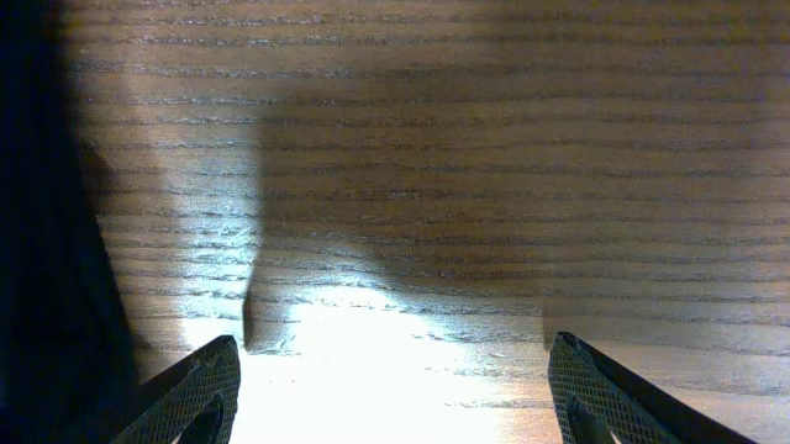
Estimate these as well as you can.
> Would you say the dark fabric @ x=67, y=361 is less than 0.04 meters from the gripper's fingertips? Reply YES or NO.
NO
